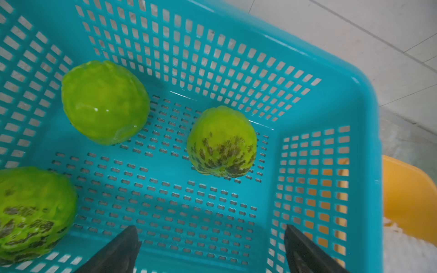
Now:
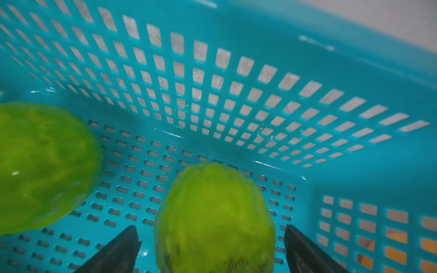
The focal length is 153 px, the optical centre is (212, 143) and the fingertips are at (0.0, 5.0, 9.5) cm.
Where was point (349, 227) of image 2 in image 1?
[296, 149]
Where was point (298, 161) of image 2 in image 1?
[269, 116]
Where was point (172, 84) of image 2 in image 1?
[191, 54]
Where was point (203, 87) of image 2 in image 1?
[208, 57]
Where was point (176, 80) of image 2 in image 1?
[194, 52]
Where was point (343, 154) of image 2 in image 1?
[291, 105]
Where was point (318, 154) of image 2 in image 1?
[279, 107]
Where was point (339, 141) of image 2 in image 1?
[288, 95]
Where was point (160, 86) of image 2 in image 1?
[182, 56]
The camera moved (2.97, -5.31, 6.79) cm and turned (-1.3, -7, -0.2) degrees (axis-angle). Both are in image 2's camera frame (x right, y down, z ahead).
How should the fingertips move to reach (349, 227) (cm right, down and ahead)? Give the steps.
In image 1: (296, 149)
Lens distortion: small
With the camera's turn undone = (296, 149) rotated by (1.3, 7, 0.2) degrees = (322, 146)
Disparity in y = 146 - 227 = -81 px
Pixels from centre = 146 - 143 = 3 px
Depth = (focal length × move down - pixels from centre × move ahead) / disparity = (153 × (-5.31) - 3 × 6.79) / (-81) = (-812.43 - 20.37) / (-81) = -832.8 / (-81) = 10.3 cm
Right of the camera ≈ 9.3 cm
Down from the camera ≈ 5.3 cm
Offset = (right, down, depth) - fingertips = (9.3, 5.3, 10.3) - (0.0, 5.0, 9.5) = (9.3, 0.3, 0.8) cm
Between the fingers? no
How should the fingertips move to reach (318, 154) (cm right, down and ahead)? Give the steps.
In image 1: (279, 107)
Lens distortion: small, but non-square pixels can throw off triangulation
Estimated depth ≈ 11.8 cm
Right of the camera = (x - centre x) × depth / focal length = (318 - 212) × 11.8 / 153 = 8.2 cm
Down from the camera = (y - centre y) × depth / focal length = (154 - 143) × 11.8 / 153 = 0.8 cm
Offset = (right, down, depth) - fingertips = (8.2, 0.8, 11.8) - (0.0, 5.0, 9.5) = (8.2, -4.2, 2.3) cm
Between the fingers? no
